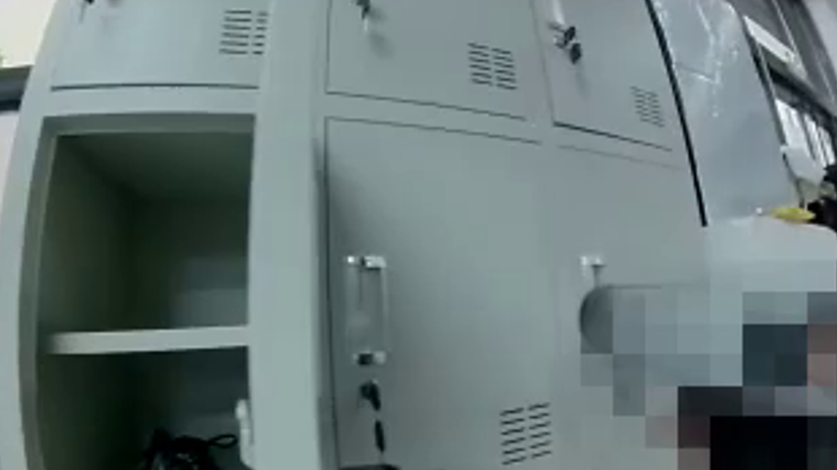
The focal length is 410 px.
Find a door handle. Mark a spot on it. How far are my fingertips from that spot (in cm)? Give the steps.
Where the fingertips would meet: pixel (471, 458), depth: about 11.0 cm
Door handle: pixel (371, 352), depth: about 38.3 cm
Forward = object depth - fingertip depth = 38.3 - 11.0 = 27.3 cm
Right of the fingertips: about -7.7 cm
Down from the fingertips: about 2.5 cm
Distance = sqrt(forward^2 + right^2 + down^2) = sqrt(27.3^2 + (-7.7)^2 + 2.5^2) = 28.5 cm
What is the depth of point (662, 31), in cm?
71.2
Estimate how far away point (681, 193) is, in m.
0.602
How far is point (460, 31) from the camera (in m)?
0.483
